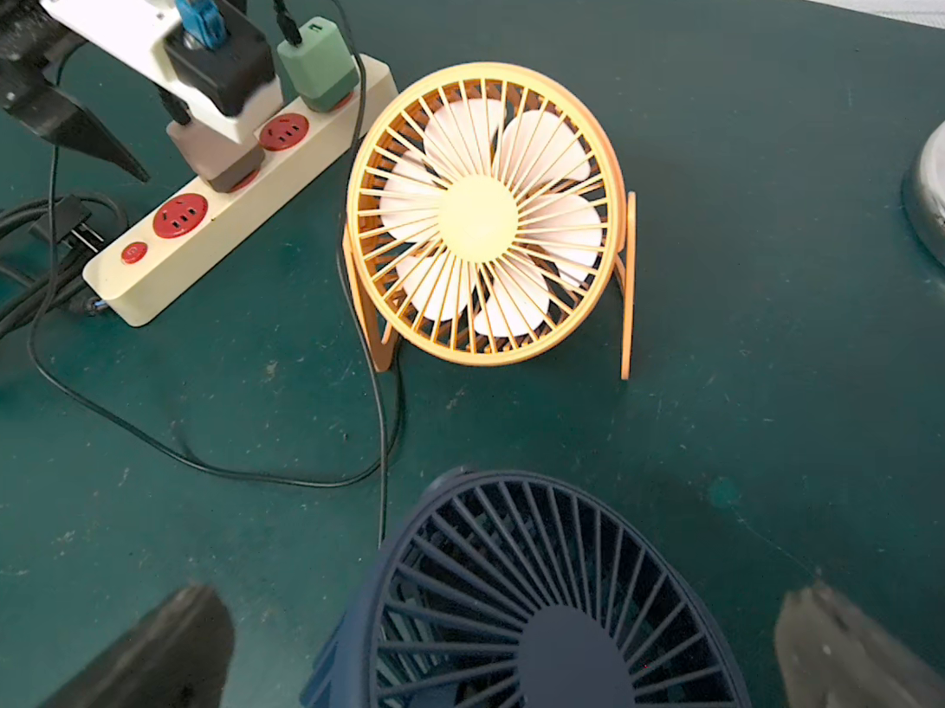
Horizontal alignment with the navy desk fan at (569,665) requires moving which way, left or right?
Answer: Right
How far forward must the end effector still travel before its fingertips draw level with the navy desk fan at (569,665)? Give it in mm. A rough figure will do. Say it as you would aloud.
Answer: Forty-one millimetres
